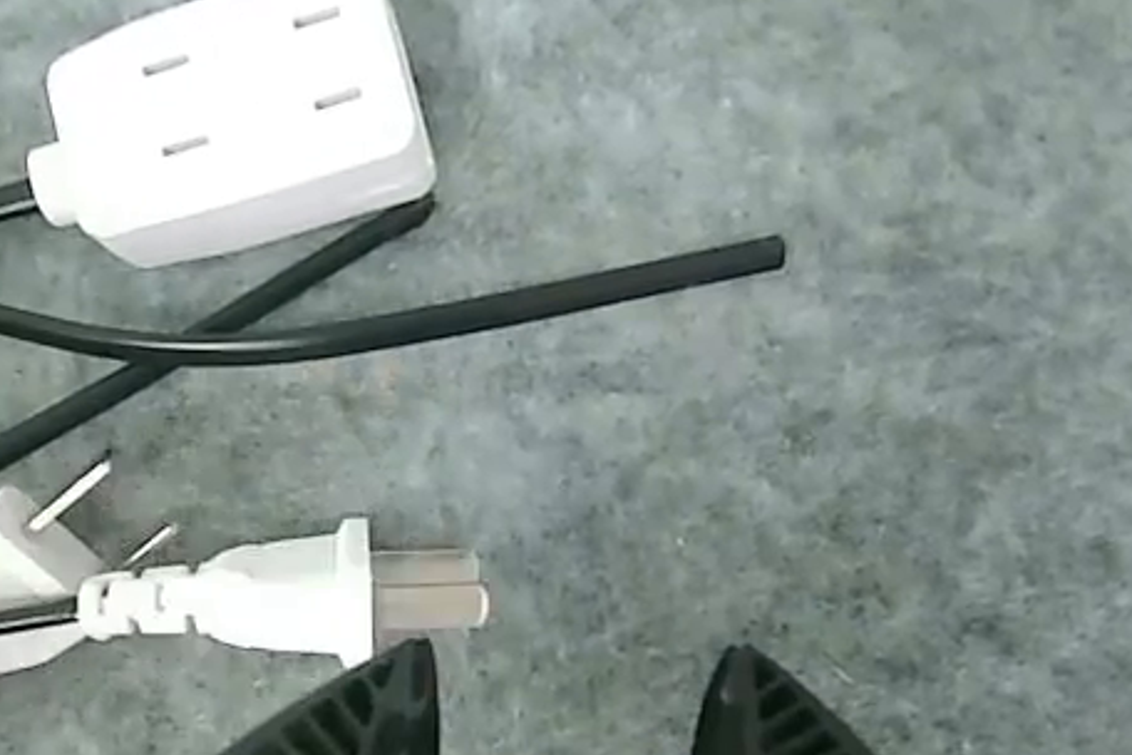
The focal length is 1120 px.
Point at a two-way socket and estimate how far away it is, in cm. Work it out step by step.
Location: (242, 115)
Edge pixels: (28, 177), (410, 68)
Span in the image = √((410 − 28)² + (177 − 68)²) = 397 px
True span ≈ 5.8 cm
Depth = focal length × true span / span in the image = 1120 × 5.8 / 397 = 16.4 cm
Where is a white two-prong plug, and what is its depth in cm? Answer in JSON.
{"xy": [289, 594], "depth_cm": 14.9}
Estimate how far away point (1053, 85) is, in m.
0.17
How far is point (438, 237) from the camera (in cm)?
16.9
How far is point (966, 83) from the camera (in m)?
0.17
